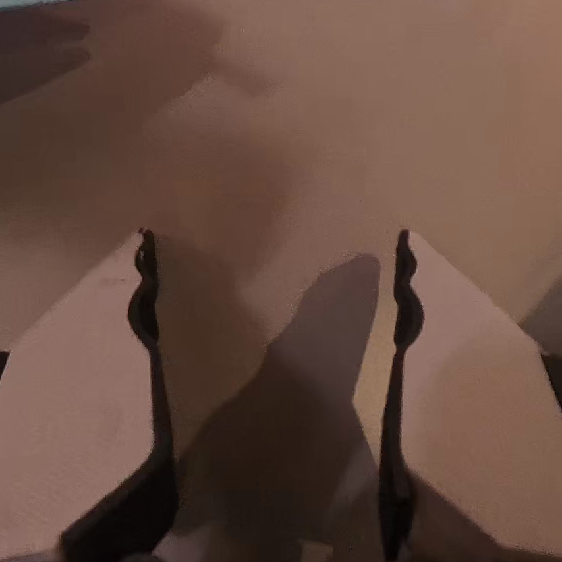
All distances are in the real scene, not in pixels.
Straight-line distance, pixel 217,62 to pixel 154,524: 15 centimeters.
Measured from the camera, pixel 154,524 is 7 centimeters away.
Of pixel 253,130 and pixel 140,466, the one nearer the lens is pixel 140,466.
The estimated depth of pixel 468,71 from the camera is 19 centimeters.
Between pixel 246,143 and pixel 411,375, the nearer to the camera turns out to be pixel 411,375.
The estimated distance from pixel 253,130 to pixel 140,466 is 12 centimeters.
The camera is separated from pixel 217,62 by 17 centimeters.
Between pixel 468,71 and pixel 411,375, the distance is 15 centimeters.
